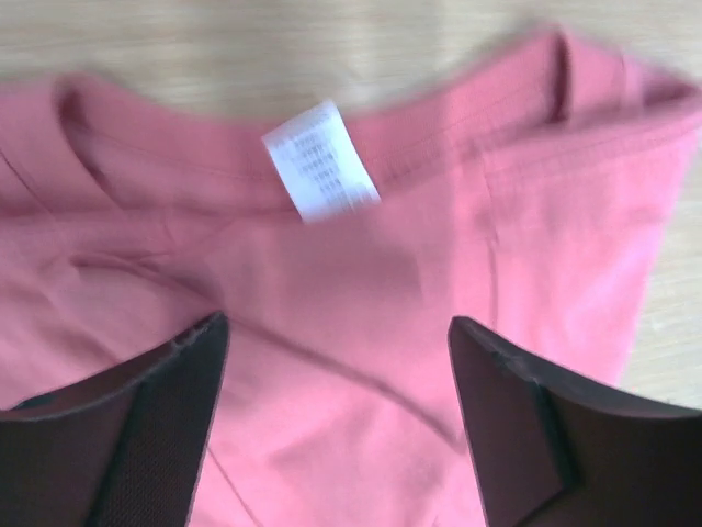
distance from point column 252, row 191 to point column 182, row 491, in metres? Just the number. 0.089
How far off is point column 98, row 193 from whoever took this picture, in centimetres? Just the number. 13.4
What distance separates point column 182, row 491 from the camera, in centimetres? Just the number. 10.5
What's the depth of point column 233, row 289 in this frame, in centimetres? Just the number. 15.7
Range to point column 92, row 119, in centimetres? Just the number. 12.6
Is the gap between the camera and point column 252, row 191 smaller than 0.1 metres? Nope.
